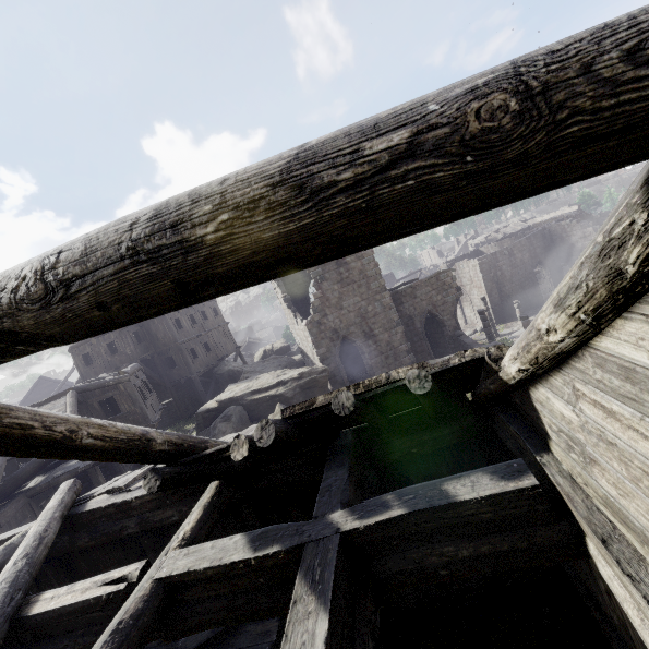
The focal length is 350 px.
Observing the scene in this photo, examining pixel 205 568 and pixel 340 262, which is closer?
pixel 205 568

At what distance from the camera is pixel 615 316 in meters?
1.91

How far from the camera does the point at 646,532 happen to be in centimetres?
229

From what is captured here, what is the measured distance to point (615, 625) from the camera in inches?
172

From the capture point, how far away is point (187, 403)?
28907 mm

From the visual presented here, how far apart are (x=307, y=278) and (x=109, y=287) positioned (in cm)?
2599

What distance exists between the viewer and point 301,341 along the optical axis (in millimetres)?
25183

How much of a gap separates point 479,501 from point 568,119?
337cm

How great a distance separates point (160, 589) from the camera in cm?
404

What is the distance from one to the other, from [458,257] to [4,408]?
4762 centimetres

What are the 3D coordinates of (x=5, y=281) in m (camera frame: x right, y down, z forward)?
(-1.47, -0.20, 1.59)

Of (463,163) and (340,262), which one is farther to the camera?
(340,262)

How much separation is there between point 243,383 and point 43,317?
69.1 feet

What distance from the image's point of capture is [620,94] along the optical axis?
3.13ft

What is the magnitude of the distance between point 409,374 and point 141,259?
10.5 feet

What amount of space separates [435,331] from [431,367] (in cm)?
2475

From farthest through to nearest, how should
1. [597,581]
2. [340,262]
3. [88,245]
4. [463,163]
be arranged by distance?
[340,262], [597,581], [88,245], [463,163]

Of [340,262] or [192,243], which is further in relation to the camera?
[340,262]

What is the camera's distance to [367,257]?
73.7 feet

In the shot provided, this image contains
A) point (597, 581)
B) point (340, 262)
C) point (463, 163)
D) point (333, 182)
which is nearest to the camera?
point (463, 163)

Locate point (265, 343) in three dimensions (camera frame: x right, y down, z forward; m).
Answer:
(-12.82, 3.90, 75.68)

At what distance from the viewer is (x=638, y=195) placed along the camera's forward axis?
4.37 feet

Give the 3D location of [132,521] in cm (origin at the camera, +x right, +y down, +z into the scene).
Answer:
(-386, 395, 708)
